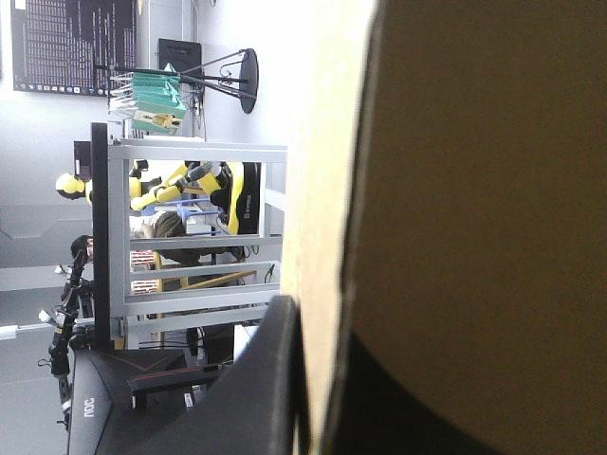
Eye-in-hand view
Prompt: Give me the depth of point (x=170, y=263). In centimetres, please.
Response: 317.7 centimetres

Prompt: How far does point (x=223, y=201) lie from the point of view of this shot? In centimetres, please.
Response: 322.4 centimetres

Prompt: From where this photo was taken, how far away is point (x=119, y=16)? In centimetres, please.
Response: 455.8 centimetres

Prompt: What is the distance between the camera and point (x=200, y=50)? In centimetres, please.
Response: 460.2 centimetres

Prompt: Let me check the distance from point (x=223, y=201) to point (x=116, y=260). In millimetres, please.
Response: 1750 millimetres

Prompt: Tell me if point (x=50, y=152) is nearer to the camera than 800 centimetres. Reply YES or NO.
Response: YES

